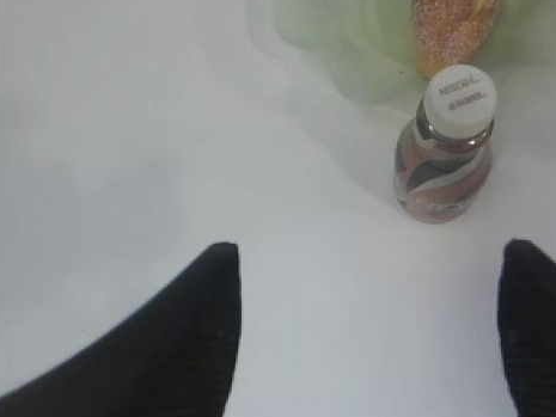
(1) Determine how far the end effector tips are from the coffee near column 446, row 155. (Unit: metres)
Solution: 0.174m.
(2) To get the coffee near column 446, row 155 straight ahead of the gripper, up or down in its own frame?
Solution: Down.
